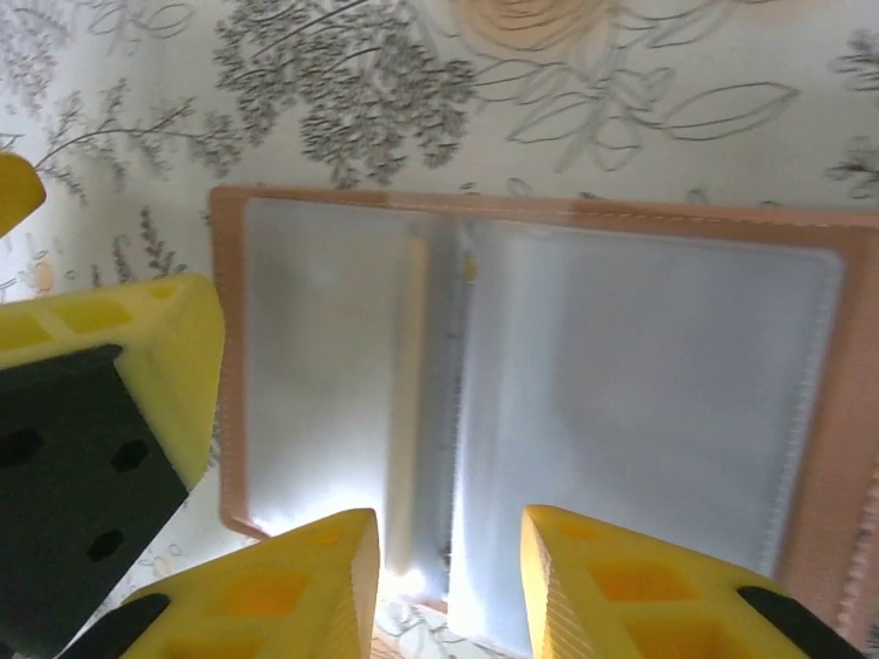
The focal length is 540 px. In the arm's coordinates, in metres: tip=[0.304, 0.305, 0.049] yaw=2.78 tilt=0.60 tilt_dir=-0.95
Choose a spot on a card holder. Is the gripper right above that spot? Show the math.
Card holder: at (449, 363)
Spot straight below the gripper: (521, 468)
Offset right in the picture ~ -0.017 m
Offset up in the picture ~ 0.023 m
Picture right, in the arm's axes = (cos(yaw), sin(yaw)) = (cos(2.78), sin(2.78)) = (-0.935, 0.354)
Picture up, in the arm's axes = (-sin(yaw), cos(yaw)) = (-0.354, -0.935)
Move = offset right * picture right + offset up * picture up = -0.017 * (-0.935, 0.354) + 0.023 * (-0.354, -0.935) = (0.008, -0.028) m
Goal = tip + move = (0.304, 0.305) + (0.008, -0.028) = (0.312, 0.277) m
Length of the move = sqrt(0.008**2 + (-0.028)**2) = 0.029 m
Lined up (within 0.02 m)? 0.029 >= 0.02, so no
